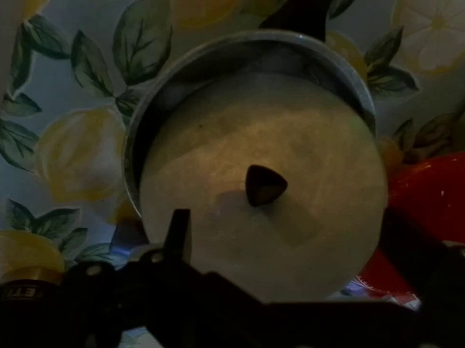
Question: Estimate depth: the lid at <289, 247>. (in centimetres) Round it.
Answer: 21 cm.

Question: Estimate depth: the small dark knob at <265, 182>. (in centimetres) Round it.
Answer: 18 cm.

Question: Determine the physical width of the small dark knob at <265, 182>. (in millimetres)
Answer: 21 mm.

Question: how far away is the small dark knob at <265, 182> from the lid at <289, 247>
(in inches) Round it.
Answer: 2 in.

